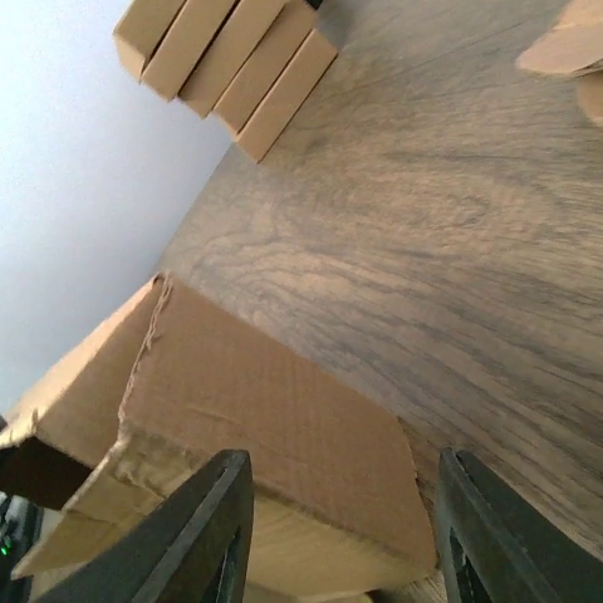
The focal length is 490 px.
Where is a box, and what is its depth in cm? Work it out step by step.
Pixel: (258, 74)
Edge pixels: (251, 55), (279, 74)
Size in pixels = √((279 - 251)² + (74 - 55)²) = 34 px
Physical size ≈ 3.0 cm
Distance from the camera = focal length × physical size / size in pixels = 490 × 3.0 / 34 = 43.2 cm
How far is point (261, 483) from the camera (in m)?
0.101
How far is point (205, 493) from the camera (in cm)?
7.2
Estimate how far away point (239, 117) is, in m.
0.475
